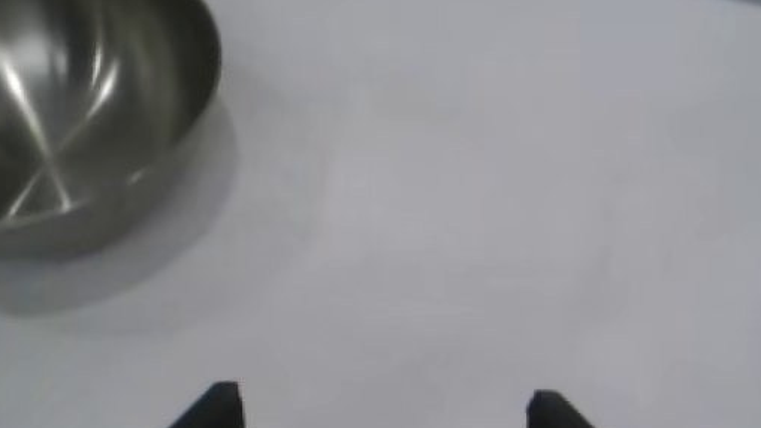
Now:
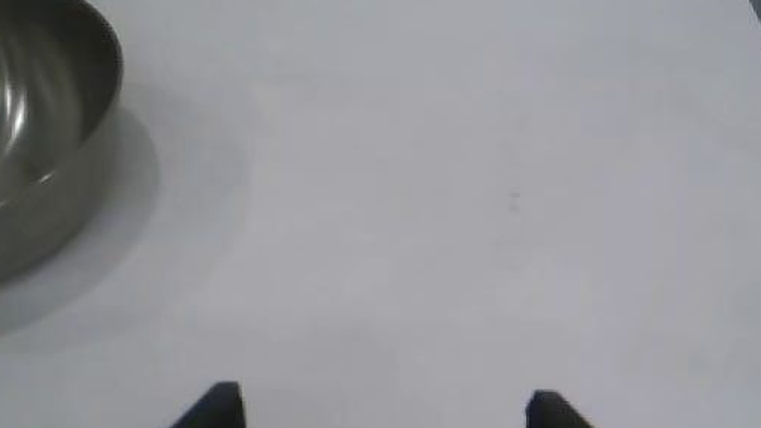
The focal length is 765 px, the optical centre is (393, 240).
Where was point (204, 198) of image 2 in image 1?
[275, 201]
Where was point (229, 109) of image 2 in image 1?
[315, 108]
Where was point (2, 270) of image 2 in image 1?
[69, 251]
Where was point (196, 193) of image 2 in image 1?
[268, 195]
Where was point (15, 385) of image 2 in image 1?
[65, 369]
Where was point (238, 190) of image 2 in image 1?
[310, 199]
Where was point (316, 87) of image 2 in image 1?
[406, 98]
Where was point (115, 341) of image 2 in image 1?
[166, 342]
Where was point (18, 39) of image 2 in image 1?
[119, 4]
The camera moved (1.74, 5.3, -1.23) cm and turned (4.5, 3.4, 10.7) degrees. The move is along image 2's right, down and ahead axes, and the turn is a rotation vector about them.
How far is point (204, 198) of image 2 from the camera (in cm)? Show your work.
Match in image 1: (275, 201)
Lens distortion: small
Without the rotation = (275, 201) rotated by (-4.5, -3.4, -10.7) degrees = (229, 288)
Shift in y = 288 - 198 = 90 px
Pixels from centre = 288 - 240 = 48 px
Depth = (focal length * move down - pixels from centre * move ahead) / shift = (765 * 5.3 - 48 * (-1.23)) / 90 = (4054.5 - (-59.04)) / 90 = 4113.54 / 90 = 45.7 cm
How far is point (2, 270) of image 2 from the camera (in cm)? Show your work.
Match in image 1: (69, 251)
Lens distortion: small
Without the rotation = (69, 251) rotated by (-4.5, -3.4, -10.7) degrees = (25, 379)
Shift in y = 379 - 270 = 109 px
Pixels from centre = 379 - 240 = 139 px
Depth = (focal length * move down - pixels from centre * move ahead) / shift = (765 * 5.3 - 139 * (-1.23)) / 109 = (4054.5 - (-170.97)) / 109 = 4225.47 / 109 = 38.8 cm
